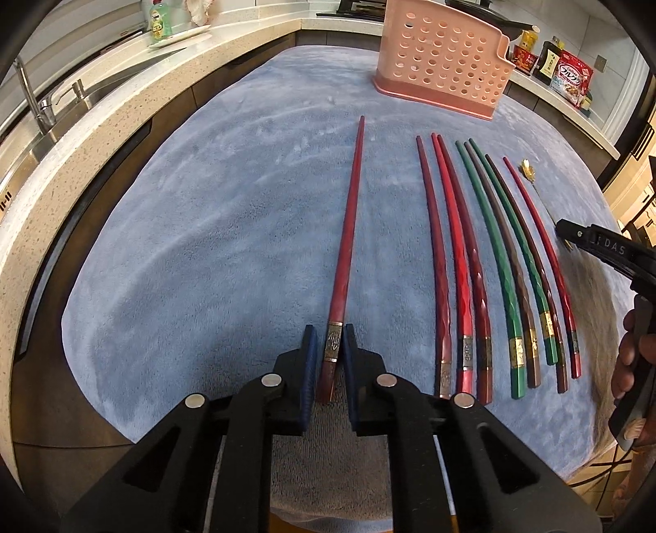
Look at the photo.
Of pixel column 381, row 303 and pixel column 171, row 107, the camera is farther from pixel column 171, row 107.
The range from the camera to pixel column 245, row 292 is 0.13m.
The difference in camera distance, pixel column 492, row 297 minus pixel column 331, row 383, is 0.03m.
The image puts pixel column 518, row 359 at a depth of 0.11m.
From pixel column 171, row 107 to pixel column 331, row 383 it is 0.36m.
